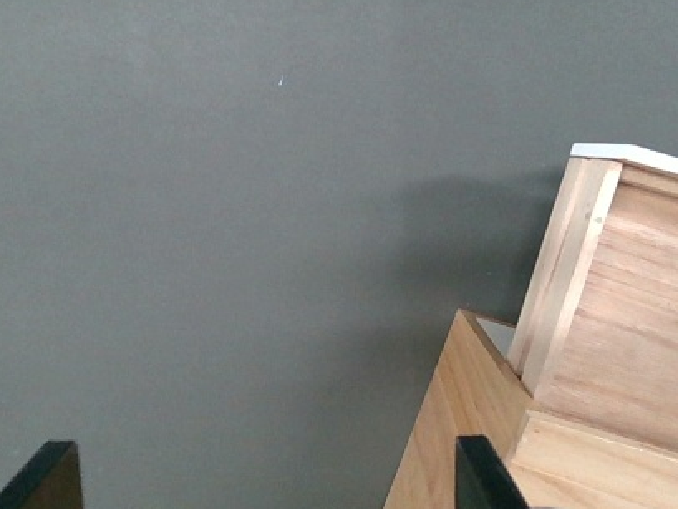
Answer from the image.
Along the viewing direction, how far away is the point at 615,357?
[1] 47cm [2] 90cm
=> [1] 47cm
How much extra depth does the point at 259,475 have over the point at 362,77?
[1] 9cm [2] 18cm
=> [1] 9cm
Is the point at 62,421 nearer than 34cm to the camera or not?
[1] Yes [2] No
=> [2] No
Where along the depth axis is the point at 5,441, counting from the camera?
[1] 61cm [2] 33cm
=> [1] 61cm
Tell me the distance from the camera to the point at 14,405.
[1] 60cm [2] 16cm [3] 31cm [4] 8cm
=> [1] 60cm
